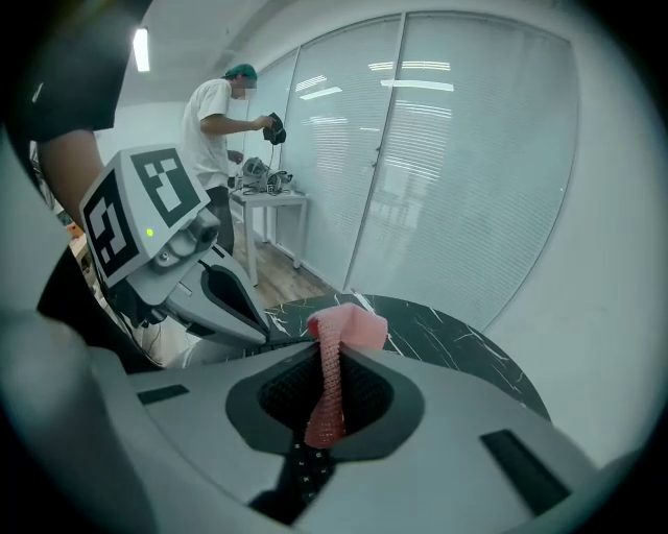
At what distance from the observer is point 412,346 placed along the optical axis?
26.7 centimetres

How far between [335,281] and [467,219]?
1.096 meters

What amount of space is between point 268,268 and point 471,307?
1724 mm

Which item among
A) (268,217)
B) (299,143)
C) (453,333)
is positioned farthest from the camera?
(268,217)

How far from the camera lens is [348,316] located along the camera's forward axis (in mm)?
120

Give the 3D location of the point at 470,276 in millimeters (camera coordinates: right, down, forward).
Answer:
(786, 69, 745)

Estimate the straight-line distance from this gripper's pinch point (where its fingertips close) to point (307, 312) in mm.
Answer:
206

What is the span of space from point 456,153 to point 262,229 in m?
2.037

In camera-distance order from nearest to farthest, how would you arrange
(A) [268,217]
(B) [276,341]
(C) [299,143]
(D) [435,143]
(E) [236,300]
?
(E) [236,300] < (B) [276,341] < (D) [435,143] < (C) [299,143] < (A) [268,217]

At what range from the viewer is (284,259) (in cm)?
173.9

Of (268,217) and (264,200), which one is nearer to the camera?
(264,200)

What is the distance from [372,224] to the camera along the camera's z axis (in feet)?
3.465

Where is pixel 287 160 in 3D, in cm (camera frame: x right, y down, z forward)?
(-46.3, -104.0, 135.8)

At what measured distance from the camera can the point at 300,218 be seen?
4.555 feet

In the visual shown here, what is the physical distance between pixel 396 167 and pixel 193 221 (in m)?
1.042

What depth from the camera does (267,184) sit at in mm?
1075

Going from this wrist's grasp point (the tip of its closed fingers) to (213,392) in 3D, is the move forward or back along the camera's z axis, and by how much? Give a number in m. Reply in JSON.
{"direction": "back", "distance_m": 0.067}

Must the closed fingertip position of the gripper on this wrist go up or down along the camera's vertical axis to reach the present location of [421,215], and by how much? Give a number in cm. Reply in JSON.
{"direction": "up", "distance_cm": 34.5}

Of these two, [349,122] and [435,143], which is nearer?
[435,143]

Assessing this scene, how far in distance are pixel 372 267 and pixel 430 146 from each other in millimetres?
868

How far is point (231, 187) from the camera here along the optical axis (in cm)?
112.5

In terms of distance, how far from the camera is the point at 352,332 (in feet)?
0.382

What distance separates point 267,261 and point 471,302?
1819 millimetres

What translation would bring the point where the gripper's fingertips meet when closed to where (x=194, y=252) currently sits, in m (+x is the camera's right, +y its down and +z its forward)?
(-0.112, -0.063, 0.002)

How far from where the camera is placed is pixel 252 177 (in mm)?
1063

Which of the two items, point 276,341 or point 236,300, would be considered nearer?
point 236,300

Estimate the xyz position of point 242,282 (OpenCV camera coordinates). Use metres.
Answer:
(-0.100, 0.019, 0.157)
